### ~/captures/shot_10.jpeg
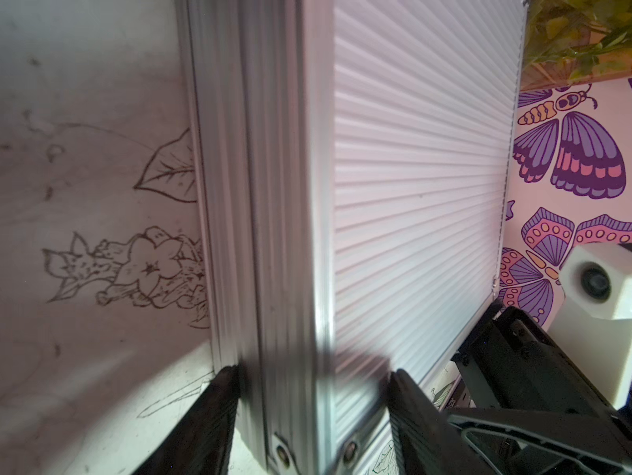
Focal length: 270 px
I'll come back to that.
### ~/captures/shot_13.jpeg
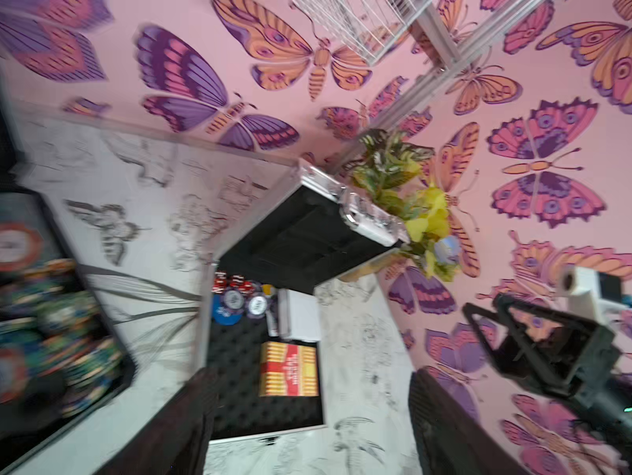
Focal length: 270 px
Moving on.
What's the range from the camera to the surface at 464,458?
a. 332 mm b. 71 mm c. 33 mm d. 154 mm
b
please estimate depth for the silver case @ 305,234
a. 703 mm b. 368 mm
b
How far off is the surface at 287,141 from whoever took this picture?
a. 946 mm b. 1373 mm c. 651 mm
c
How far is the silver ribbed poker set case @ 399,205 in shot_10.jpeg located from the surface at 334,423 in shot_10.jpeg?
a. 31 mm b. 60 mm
b
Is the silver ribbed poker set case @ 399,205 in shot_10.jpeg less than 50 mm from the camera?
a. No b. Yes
a
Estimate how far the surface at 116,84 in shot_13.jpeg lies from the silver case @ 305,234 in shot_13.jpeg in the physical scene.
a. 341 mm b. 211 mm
a
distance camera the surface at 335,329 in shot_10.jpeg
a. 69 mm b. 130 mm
a
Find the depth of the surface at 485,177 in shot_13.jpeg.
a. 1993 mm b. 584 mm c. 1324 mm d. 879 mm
b
